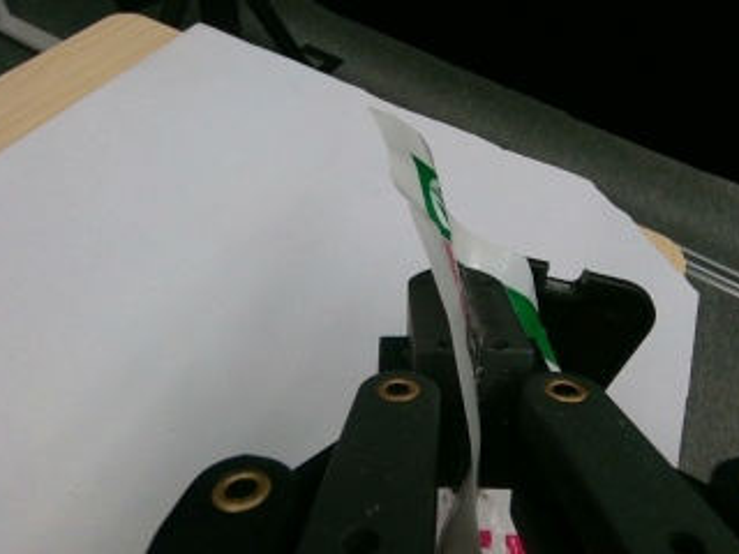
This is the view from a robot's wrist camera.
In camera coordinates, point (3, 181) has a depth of 14.3 inches.
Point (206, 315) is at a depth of 12.6 inches.
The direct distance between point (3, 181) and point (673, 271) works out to 19.5 inches.
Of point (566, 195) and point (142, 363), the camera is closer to point (142, 363).
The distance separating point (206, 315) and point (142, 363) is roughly 1.8 inches.
